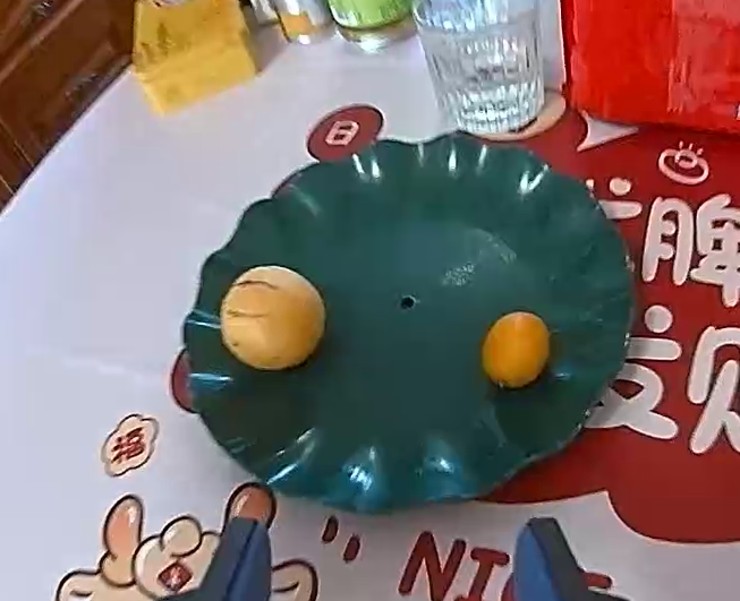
- Depth reading at point column 518, row 23? Give it in mm. Roughly is fine.
- Approximately 400 mm.
- How far off is point column 136, row 466 from point column 247, row 542? Give it in mm. Roughly is fine.
- Approximately 284 mm.
- How far away from the viewer does point column 136, row 466 sit? Give it in mm. Roughly is fine.
- Approximately 362 mm.
